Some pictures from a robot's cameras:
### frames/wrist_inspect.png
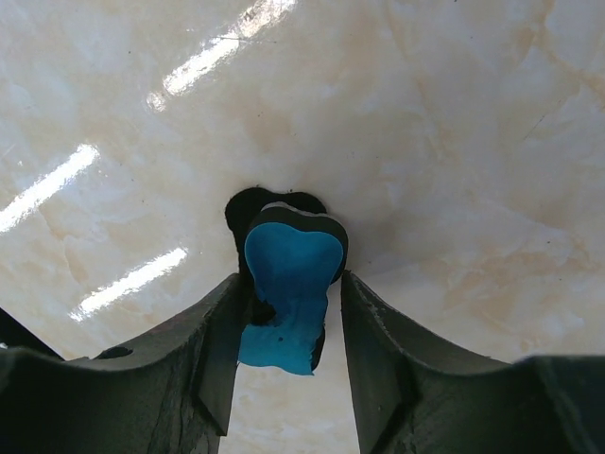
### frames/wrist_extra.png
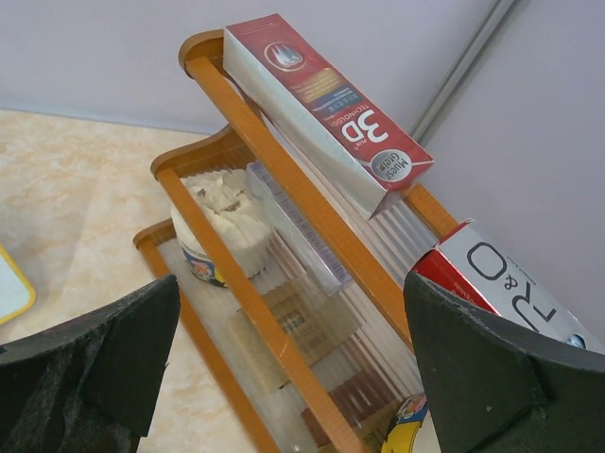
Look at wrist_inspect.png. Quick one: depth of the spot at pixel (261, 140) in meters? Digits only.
0.13
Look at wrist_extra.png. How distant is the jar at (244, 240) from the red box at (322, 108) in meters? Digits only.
0.20
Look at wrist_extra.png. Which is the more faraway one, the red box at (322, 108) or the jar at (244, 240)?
jar
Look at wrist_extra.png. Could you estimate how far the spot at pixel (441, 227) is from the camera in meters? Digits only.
0.28
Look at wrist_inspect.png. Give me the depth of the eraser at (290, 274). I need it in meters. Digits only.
0.13
